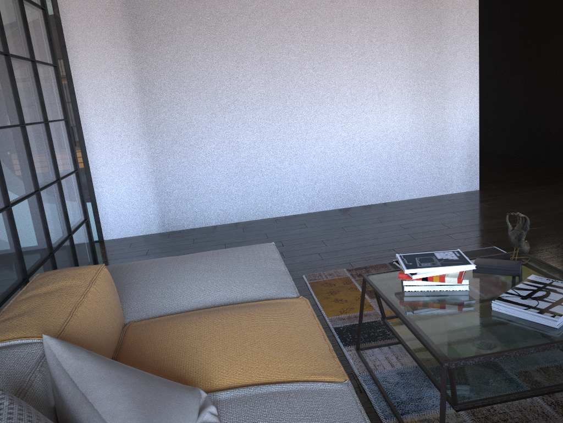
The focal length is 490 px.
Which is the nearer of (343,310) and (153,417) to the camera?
(153,417)

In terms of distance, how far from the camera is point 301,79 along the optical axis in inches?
186

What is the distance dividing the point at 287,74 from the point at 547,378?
370 cm

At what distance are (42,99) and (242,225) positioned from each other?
87.8 inches

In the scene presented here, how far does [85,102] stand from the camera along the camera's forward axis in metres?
4.49

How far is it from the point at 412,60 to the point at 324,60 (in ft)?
2.92

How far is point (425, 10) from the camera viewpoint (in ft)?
15.6

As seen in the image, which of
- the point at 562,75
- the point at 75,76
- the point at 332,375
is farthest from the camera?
the point at 562,75

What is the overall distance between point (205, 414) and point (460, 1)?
4.81 metres

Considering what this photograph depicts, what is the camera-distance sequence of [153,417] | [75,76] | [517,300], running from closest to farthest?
[153,417]
[517,300]
[75,76]

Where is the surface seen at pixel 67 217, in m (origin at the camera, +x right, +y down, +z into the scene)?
(-1.43, 0.02, 3.26)

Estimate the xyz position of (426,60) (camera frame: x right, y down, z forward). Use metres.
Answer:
(1.45, -1.53, 4.87)

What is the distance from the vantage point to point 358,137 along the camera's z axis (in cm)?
495

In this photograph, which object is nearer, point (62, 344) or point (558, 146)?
point (62, 344)

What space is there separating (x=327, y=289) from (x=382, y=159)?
2368 millimetres

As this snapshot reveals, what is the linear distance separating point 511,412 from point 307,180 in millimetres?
3409

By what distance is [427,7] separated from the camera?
4760 mm

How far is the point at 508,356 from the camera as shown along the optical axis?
1.48 m

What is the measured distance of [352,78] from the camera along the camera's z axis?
15.8 ft

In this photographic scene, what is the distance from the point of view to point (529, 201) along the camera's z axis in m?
4.61

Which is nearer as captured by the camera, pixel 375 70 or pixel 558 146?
pixel 375 70

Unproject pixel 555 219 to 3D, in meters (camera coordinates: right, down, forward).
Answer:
(2.24, 0.04, 3.99)

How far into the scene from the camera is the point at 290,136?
15.9ft
